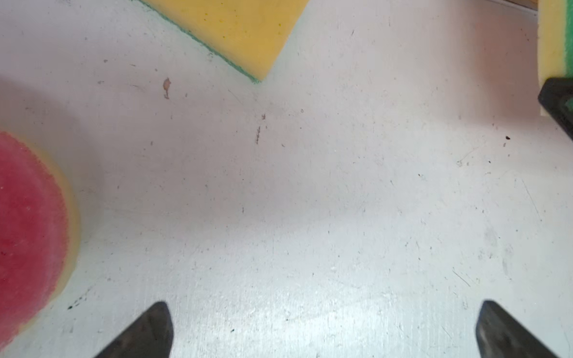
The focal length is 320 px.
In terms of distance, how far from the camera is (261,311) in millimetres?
200

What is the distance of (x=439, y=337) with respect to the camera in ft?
0.78

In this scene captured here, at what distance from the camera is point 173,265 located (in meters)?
0.19

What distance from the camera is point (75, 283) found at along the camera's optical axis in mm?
175

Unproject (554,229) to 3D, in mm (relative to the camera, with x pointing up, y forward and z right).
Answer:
(-43, 276, 244)

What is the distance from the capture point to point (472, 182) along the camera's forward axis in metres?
0.25

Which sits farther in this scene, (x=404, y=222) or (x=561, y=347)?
(x=561, y=347)

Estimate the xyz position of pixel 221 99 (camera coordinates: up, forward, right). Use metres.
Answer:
(0.045, 0.193, -0.037)

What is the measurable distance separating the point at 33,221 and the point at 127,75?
0.08 meters

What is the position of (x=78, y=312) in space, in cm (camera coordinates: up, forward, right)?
(-5.8, 17.5, -9.7)

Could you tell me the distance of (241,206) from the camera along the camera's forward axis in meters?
0.20

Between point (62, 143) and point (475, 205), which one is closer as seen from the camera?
point (62, 143)

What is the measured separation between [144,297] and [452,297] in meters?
0.21

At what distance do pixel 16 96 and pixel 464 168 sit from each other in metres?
0.28

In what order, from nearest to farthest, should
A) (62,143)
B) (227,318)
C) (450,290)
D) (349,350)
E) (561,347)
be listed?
(62,143)
(227,318)
(349,350)
(450,290)
(561,347)

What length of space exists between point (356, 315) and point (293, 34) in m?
0.18

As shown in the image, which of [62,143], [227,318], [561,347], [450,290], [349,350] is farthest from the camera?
[561,347]

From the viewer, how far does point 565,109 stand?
0.17 meters

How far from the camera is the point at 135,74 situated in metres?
0.18

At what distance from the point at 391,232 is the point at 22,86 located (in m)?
0.22

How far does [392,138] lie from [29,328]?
0.721 ft

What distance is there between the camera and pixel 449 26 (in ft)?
0.80

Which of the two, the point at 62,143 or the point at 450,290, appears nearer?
the point at 62,143
